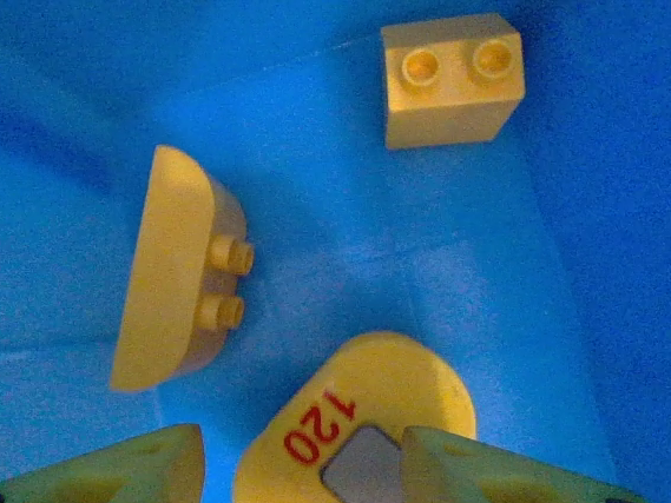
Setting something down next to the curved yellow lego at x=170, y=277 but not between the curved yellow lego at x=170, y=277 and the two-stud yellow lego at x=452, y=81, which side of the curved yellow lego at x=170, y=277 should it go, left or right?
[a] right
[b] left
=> [b]
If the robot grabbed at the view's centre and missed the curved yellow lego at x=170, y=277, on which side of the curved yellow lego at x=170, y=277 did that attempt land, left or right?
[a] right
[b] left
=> [a]
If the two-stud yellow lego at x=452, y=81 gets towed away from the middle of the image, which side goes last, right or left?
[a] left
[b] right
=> [a]
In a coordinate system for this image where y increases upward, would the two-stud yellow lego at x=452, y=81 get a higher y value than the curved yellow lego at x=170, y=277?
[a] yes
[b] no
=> [a]
